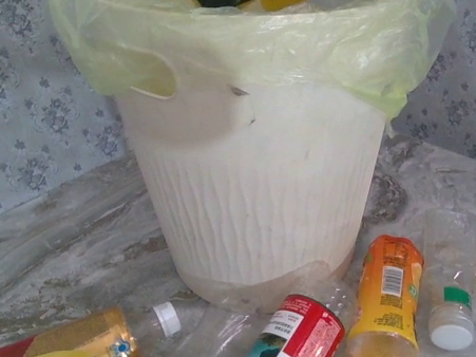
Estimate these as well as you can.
Take the orange label at column 392, row 265 as the reference point: in the frame, is the tall round cream-white plastic bin at column 256, row 170 up or down from it? -> Up.
Is the tall round cream-white plastic bin at column 256, row 170 found to the left or right of the orange label at column 392, row 265 in this wrist-cam image? -> Left.
Is the tall round cream-white plastic bin at column 256, row 170 narrow enough for a parallel gripper with a 100 mm stroke? True or false? -> False.
